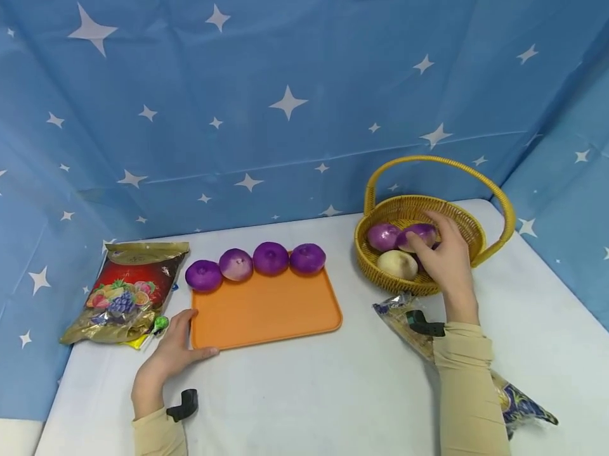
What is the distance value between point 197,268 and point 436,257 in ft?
1.49

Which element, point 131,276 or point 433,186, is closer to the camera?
point 131,276

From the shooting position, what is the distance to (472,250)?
0.67m

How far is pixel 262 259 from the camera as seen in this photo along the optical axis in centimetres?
65.4

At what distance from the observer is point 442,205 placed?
0.73m

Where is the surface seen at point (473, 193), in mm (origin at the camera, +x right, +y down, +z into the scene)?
(442, -100, 862)

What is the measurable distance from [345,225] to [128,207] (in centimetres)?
52.6

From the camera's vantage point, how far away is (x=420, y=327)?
50.6 cm

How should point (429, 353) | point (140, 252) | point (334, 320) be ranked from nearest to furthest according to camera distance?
point (429, 353)
point (334, 320)
point (140, 252)

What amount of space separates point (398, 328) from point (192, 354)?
380mm

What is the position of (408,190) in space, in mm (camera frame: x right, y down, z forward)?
(248, -102, 766)

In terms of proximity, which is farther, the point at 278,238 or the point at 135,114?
the point at 278,238

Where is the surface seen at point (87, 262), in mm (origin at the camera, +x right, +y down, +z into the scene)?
(-517, 93, 651)

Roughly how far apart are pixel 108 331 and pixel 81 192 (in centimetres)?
33.2

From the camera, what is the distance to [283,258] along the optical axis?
2.174ft

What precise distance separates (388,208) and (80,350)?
0.75m

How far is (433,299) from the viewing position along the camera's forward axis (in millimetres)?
622

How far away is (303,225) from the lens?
762 millimetres

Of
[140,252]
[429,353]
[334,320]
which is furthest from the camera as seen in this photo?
[140,252]

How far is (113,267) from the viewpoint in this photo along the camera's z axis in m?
0.63

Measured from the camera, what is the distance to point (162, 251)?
68.0 centimetres

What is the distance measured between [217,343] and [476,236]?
0.58 metres

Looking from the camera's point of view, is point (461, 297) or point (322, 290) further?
point (322, 290)
